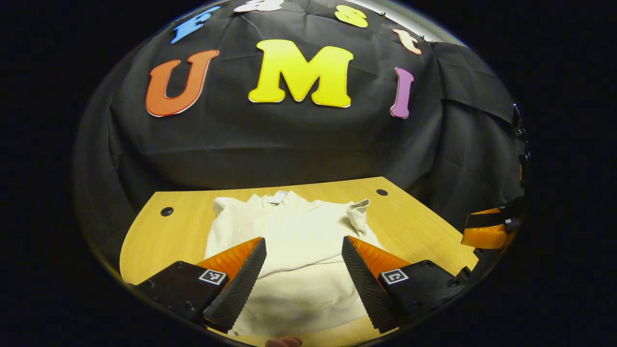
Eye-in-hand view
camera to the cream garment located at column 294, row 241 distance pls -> Somewhere near 12.6 in.
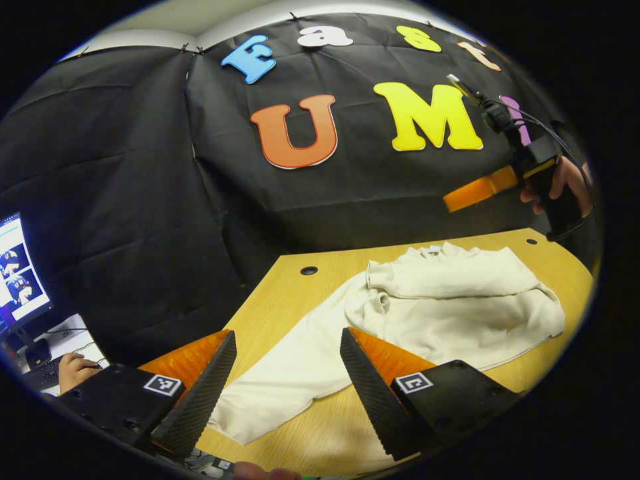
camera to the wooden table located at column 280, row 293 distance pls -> Somewhere near 20.2 in.
